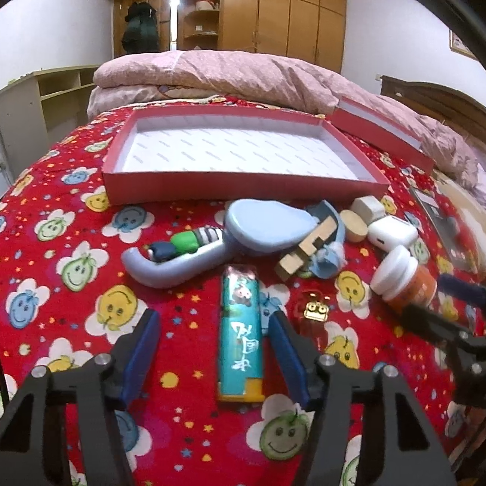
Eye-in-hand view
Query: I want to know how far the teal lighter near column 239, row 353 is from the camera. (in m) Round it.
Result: Maybe 0.11 m.
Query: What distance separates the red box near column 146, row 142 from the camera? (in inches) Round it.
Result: It's about 10 in away.
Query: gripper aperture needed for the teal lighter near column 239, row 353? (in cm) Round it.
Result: roughly 2 cm
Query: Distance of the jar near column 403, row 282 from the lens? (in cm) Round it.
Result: I'd estimate 11 cm.
